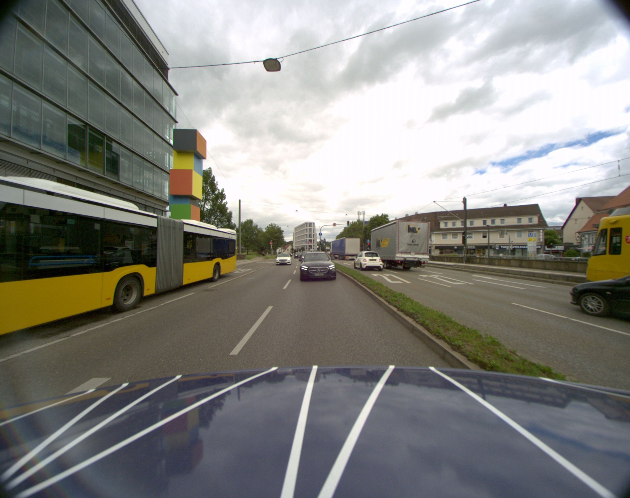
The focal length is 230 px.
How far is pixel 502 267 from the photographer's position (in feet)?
68.5

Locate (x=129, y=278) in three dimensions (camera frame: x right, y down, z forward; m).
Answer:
(-5.08, 0.82, 6.23)

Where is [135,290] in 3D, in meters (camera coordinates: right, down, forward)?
(-5.14, 1.19, 6.52)

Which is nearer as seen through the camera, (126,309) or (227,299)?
(126,309)

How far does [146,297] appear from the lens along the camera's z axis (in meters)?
6.93

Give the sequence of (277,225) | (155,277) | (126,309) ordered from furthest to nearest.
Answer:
1. (277,225)
2. (155,277)
3. (126,309)

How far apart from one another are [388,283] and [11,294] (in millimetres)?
11418

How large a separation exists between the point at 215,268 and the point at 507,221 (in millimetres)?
60686

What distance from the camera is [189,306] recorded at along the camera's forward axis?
23.8 ft

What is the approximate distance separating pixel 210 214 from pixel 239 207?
7039 mm

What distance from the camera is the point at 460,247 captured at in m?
53.1

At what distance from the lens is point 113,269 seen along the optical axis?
5996 mm

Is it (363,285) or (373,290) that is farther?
(363,285)

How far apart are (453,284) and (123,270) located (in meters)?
13.2

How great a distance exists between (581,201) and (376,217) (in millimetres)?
42393

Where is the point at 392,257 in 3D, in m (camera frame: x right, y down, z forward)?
(5.91, 0.67, 17.33)

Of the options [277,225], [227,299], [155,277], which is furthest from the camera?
[277,225]

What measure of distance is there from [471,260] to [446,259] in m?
4.11

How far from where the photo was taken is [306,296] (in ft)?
27.5

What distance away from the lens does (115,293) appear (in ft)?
19.0

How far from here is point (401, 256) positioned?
1574 centimetres

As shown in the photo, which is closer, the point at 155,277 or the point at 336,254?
the point at 155,277

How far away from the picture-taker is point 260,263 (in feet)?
98.4
